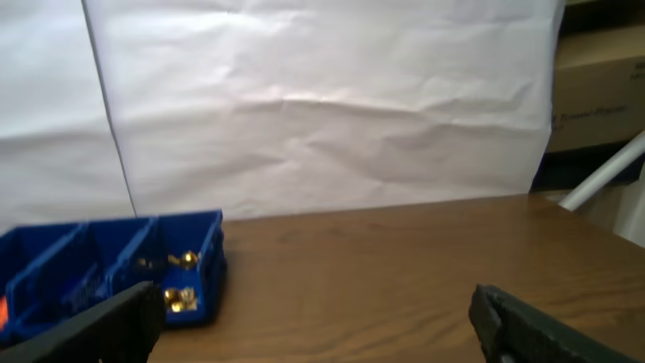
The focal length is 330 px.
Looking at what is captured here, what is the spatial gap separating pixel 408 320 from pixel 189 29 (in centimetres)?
52.5

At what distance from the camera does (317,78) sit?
0.56 meters

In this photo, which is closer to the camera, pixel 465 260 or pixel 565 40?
pixel 465 260

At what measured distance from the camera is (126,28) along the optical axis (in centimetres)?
50.8

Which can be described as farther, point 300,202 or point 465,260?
point 300,202

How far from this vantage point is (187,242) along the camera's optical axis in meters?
0.50

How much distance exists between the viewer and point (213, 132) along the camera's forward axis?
0.57 m

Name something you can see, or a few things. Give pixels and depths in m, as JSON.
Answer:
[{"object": "tan cardboard box", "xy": [600, 70], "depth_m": 0.668}]

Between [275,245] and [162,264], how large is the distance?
0.557ft

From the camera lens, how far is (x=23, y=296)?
13.94 inches

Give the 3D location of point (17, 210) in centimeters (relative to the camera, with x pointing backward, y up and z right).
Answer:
(-58.6, -4.6, -54.2)

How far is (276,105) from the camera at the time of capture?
563mm

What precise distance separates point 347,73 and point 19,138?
1.816 ft

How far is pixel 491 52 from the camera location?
1.890 ft

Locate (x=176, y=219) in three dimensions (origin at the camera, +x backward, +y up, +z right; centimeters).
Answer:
(-49.0, -5.2, -21.4)

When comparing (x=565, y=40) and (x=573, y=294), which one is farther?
(x=565, y=40)

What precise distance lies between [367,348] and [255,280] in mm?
186

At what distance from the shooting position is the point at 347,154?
0.61 m
